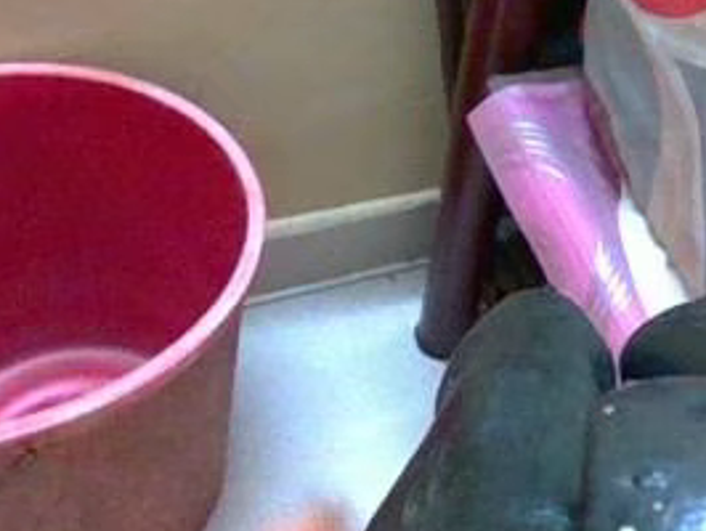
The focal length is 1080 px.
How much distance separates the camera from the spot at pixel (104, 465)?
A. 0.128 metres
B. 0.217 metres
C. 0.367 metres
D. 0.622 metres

D

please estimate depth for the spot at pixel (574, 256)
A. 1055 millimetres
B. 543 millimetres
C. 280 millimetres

B

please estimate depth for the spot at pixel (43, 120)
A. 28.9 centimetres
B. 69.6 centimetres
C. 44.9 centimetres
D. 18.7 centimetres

B

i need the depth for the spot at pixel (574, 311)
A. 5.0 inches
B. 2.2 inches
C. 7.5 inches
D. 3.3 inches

D

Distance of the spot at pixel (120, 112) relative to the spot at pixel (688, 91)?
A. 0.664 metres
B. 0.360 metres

B

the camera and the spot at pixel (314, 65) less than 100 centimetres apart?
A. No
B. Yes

B

